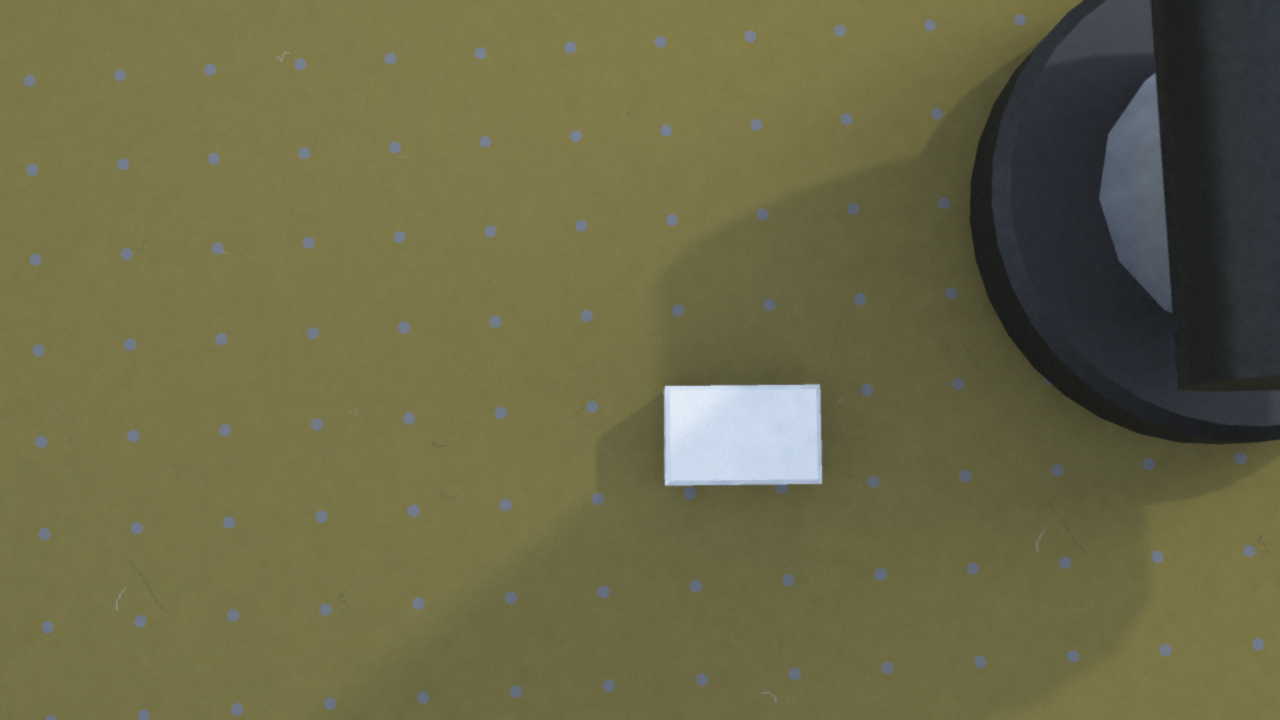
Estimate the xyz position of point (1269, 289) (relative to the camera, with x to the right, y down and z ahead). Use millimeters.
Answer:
(117, -13, 284)

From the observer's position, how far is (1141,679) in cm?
42.4

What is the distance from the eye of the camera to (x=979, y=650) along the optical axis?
1.394 ft

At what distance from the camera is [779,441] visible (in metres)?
0.403

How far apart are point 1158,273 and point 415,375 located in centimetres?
20.1

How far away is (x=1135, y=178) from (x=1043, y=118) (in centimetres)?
3.9

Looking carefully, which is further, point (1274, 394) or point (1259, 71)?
point (1274, 394)

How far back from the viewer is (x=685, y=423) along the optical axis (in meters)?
0.403

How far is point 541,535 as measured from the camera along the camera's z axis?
0.428 m

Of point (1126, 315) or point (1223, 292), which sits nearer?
point (1223, 292)

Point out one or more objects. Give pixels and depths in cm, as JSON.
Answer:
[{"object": "block", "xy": [742, 435], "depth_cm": 40.3}]

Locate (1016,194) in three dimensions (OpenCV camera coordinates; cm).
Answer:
(9.9, -4.3, 39.9)

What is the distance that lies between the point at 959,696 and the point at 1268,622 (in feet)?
0.292

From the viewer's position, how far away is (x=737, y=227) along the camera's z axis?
1.424ft

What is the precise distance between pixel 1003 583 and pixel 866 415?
0.060 meters

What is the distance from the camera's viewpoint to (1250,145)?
0.287m

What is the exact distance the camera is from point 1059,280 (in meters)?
0.398

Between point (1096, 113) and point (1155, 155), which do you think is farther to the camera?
point (1096, 113)
